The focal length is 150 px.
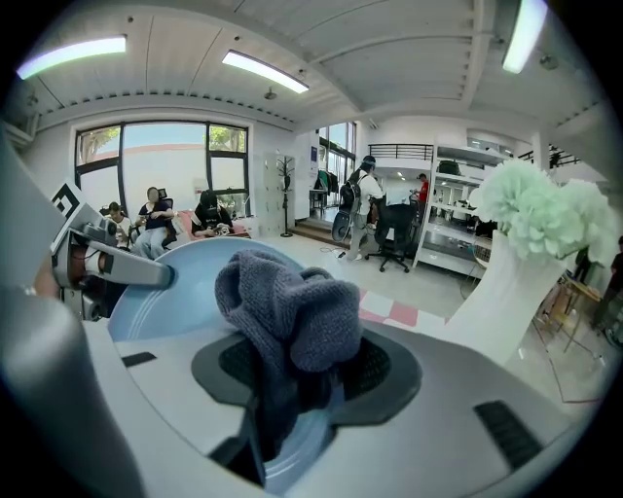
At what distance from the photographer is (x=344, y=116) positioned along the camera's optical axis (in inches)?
93.90

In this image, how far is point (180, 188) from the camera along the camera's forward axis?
210.2cm

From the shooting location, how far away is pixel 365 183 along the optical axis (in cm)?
166.7

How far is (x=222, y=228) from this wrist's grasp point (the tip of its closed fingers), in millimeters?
1657

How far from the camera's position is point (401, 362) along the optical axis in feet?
0.154

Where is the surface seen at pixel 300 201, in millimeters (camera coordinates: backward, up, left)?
(-3533, 1080, 214)

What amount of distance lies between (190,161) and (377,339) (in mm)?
3468

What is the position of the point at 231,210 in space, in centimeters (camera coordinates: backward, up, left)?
(-299.7, 77.7, 172.4)

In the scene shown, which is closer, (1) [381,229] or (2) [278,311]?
(2) [278,311]

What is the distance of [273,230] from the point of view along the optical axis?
10.335 feet

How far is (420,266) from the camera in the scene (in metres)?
2.004

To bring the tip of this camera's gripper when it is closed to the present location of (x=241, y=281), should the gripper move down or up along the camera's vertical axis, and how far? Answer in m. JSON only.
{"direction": "up", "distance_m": 0.034}

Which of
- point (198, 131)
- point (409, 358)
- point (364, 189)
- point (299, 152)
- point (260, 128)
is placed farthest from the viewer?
point (299, 152)

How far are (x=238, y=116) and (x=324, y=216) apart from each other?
324.6 cm

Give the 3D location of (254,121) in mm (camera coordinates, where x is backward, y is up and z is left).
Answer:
(-2527, 2716, 1184)

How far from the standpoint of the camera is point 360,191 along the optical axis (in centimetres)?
168.7

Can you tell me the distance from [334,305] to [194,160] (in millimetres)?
3453

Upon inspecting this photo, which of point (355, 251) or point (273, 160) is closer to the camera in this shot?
point (355, 251)

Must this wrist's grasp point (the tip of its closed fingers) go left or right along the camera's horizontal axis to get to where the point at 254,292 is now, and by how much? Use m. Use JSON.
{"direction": "left", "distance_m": 0.020}

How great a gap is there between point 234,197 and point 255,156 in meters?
1.031

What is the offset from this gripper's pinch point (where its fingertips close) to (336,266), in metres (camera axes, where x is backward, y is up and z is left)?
(-1.932, -0.250, -0.392)

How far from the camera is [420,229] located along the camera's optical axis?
1.820 meters

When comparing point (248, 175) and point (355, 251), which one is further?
point (248, 175)

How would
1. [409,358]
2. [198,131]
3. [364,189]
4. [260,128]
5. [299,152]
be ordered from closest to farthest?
1. [409,358]
2. [364,189]
3. [198,131]
4. [260,128]
5. [299,152]

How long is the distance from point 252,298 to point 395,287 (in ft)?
6.259

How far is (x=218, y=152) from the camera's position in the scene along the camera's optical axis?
96.76 inches

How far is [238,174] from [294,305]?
11.914 feet
